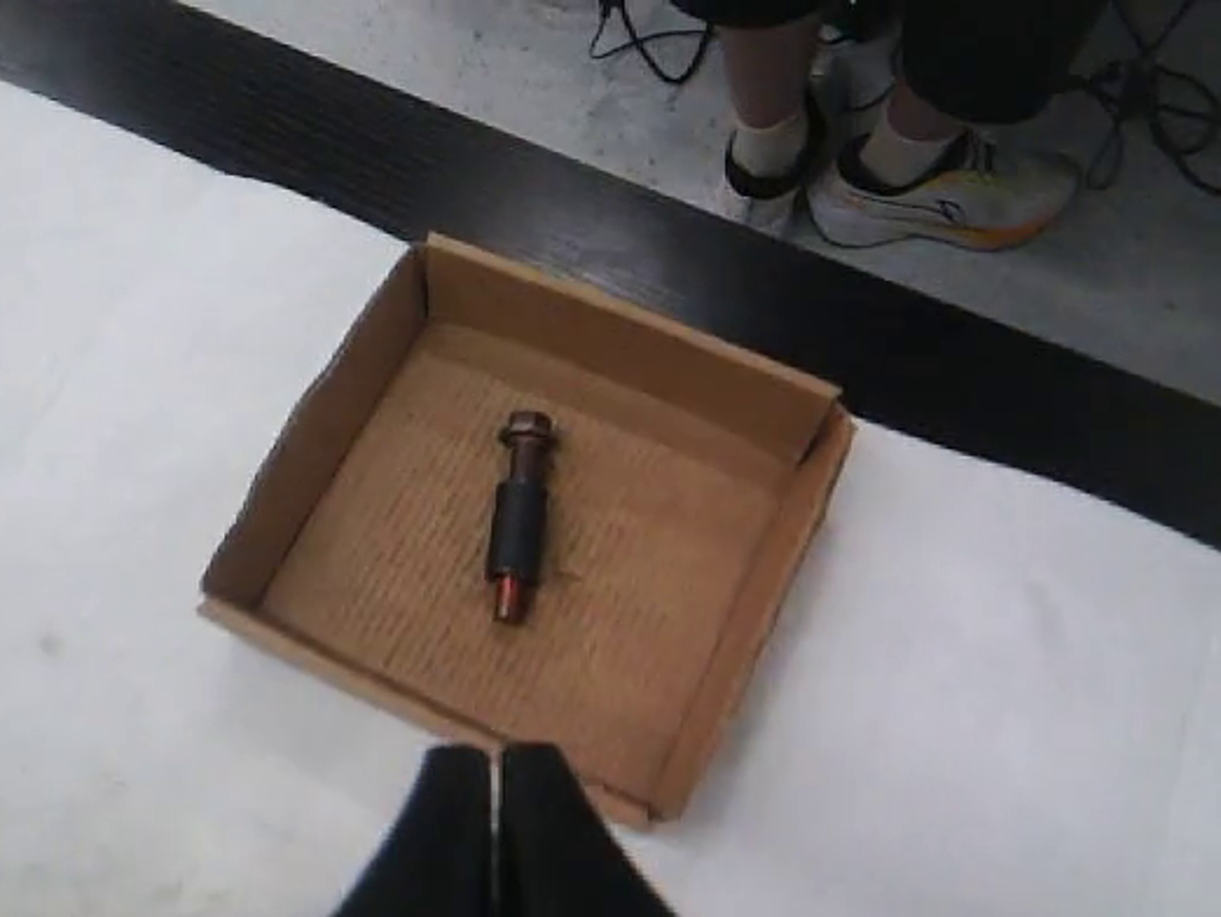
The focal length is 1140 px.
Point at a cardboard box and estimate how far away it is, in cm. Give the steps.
Position in the image: (330, 426)
Edge pixels: (302, 398), (773, 627)
Apparent size = √((773 - 302)² + (627 - 398)²) = 524 px
True size ≈ 17.3 cm
Distance = focal length × true size / apparent size = 1140 × 17.3 / 524 = 37.6 cm
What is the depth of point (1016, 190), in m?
1.241
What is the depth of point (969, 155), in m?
1.257
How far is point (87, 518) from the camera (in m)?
0.426
